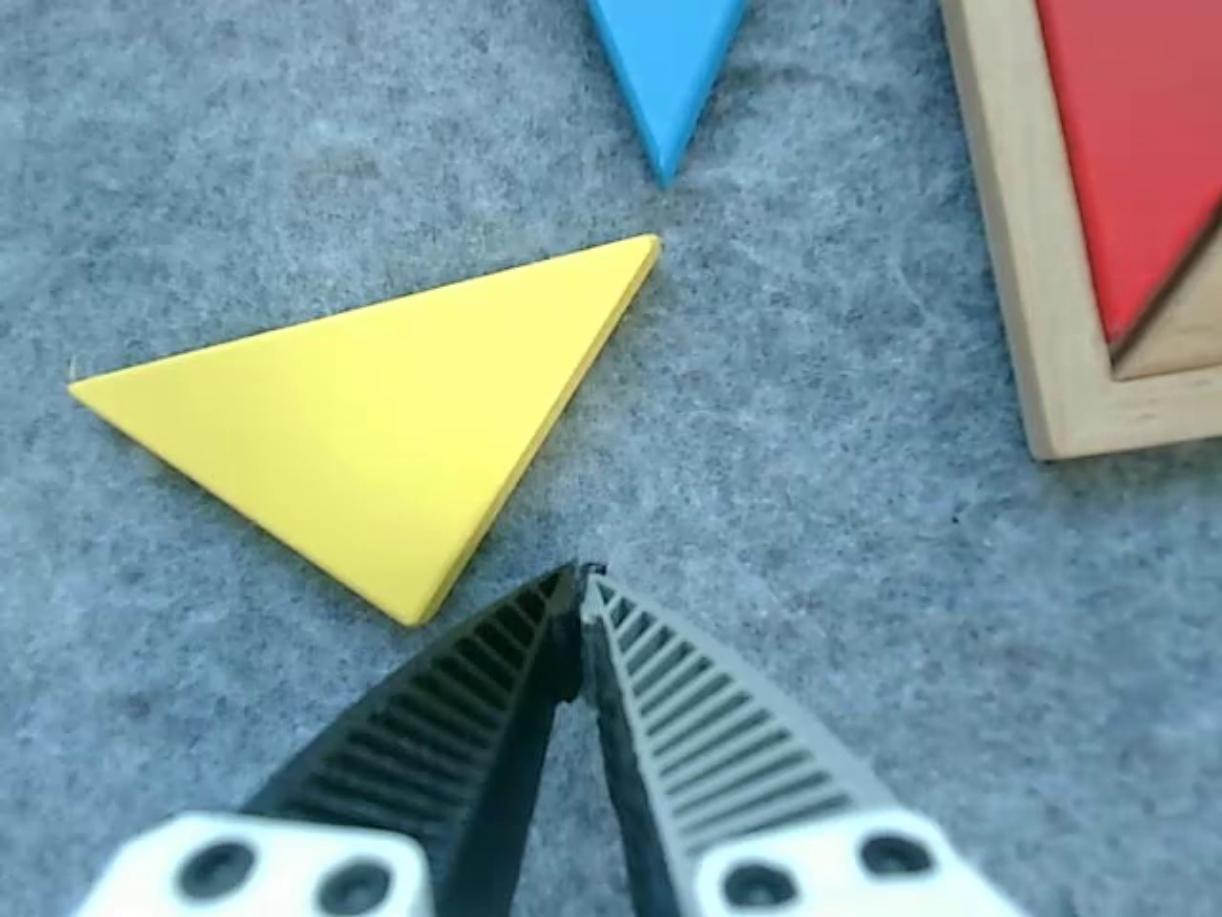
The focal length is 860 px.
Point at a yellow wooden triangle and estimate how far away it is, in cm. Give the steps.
Location: (382, 421)
Edge pixels: (362, 308), (439, 604)
Size in the image = √((439 - 362)² + (604 - 308)²) = 306 px
Actual size ≈ 4.5 cm
Distance from the camera = focal length · actual size / size in the image = 860 · 4.5 / 306 = 12.6 cm
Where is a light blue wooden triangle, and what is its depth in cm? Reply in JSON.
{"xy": [665, 56], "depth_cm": 12.4}
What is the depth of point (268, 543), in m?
0.134
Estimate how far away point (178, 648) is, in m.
0.135
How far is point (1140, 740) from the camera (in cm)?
12.0
